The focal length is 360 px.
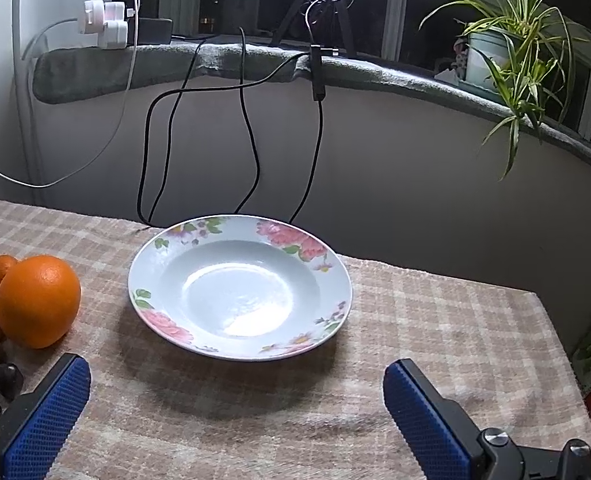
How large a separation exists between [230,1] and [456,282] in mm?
1156

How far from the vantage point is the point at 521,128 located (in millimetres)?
403

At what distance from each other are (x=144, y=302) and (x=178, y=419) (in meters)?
0.09

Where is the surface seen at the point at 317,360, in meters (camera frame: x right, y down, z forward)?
(0.018, 0.089, 0.255)

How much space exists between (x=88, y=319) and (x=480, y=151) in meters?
0.50

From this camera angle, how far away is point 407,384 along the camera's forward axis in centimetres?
9.6

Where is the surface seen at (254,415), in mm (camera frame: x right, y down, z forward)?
(-23, 112, 206)

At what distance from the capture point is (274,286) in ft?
1.01

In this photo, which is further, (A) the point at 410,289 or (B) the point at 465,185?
(B) the point at 465,185

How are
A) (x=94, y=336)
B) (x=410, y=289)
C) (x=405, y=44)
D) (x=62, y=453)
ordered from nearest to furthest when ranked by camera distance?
1. (x=62, y=453)
2. (x=94, y=336)
3. (x=410, y=289)
4. (x=405, y=44)

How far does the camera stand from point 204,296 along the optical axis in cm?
28.4

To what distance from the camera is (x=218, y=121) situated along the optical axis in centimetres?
44.6

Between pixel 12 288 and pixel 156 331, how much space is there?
10.9 centimetres

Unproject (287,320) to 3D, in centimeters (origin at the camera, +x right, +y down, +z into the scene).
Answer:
(-0.6, 6.3, 27.2)

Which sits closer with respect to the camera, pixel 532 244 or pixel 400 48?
pixel 532 244

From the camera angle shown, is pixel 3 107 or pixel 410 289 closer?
pixel 410 289

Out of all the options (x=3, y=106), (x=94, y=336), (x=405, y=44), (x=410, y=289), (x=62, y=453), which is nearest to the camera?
(x=62, y=453)

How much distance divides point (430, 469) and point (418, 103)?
426 mm

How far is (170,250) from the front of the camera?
0.30 meters

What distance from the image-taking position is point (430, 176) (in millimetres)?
457

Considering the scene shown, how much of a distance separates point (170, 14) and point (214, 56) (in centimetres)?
81.4

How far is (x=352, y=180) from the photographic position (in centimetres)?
47.3

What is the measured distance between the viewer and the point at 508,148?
0.42 m
